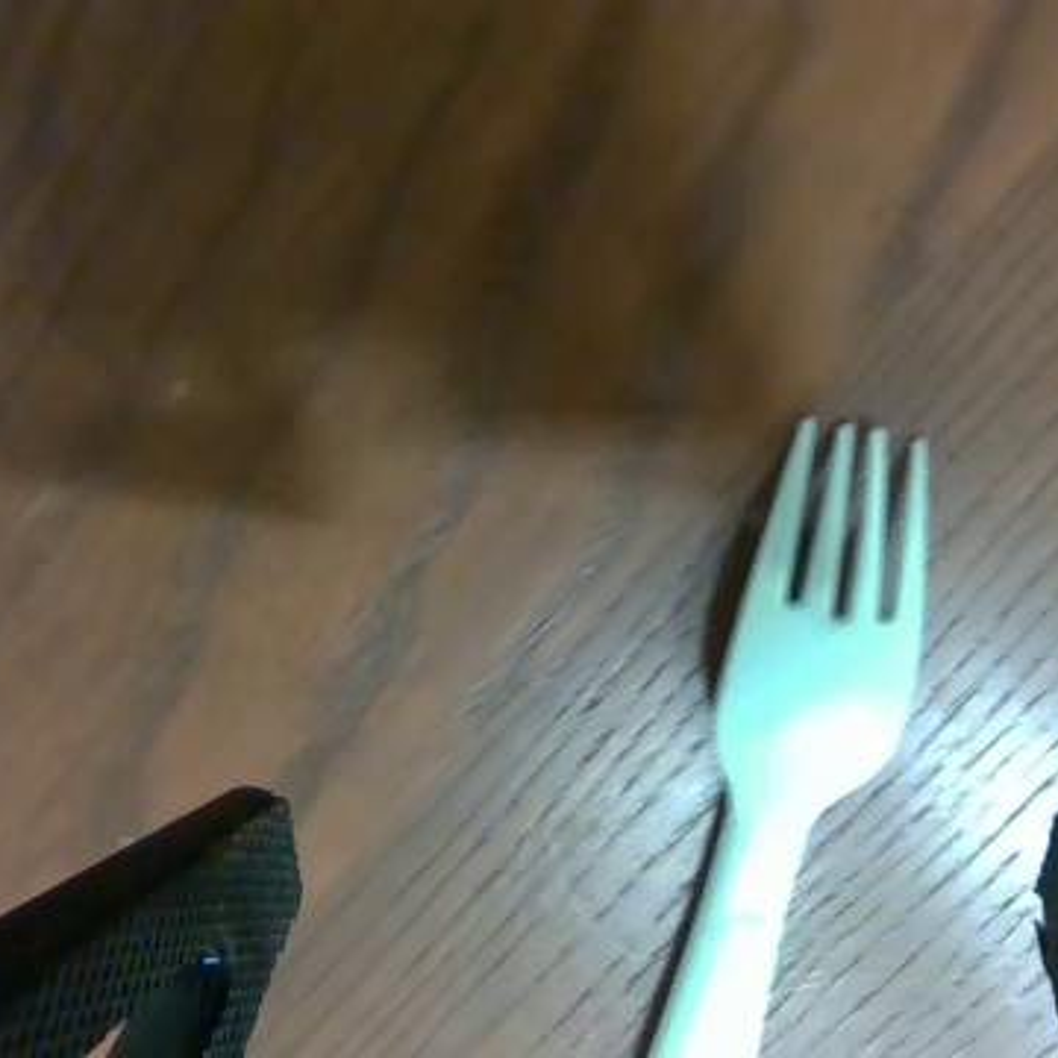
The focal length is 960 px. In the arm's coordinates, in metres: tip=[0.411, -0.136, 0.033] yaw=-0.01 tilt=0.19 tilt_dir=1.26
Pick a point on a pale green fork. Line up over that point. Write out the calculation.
Pale green fork: at (818, 689)
Spot straight below the gripper: (645, 695)
Offset right in the picture ≈ 0.022 m
Offset up in the picture ≈ 0.006 m
Picture right, in the arm's axes = (cos(yaw), sin(yaw)) = (cos(-0.01), sin(-0.01)) = (1.000, -0.010)
Picture up, in the arm's axes = (-sin(yaw), cos(yaw)) = (0.010, 1.000)
Move = offset right * picture right + offset up * picture up = 0.022 * (1.000, -0.010) + 0.006 * (0.010, 1.000) = (0.022, 0.006) m
Goal = tip + move = (0.411, -0.136) + (0.022, 0.006) = (0.433, -0.130) m
Length of the move = sqrt(0.022^2 + 0.006^2) = 0.023 m
Already lined up (within 0.02 m)? 0.023 >= 0.02, so no
